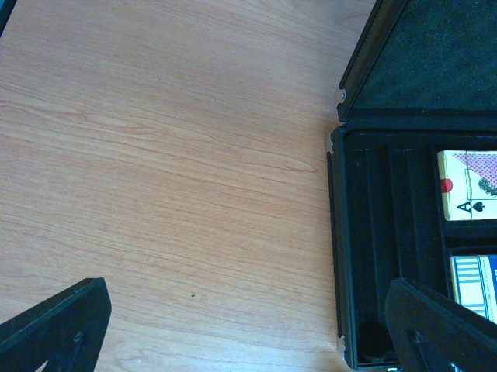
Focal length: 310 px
[request] Must the jaws be moved left so they line up with the black case at (418, 81)? (yes/no)
[reply] No.
[request] Tell me how far into the scene the black case at (418, 81) sits, measured from the camera.
[reply] Approx. 9.4 in.
[request] In the camera on the hand, the black case at (418, 81) is how much up or down from the gripper center line?
[reply] 1.9 in up.
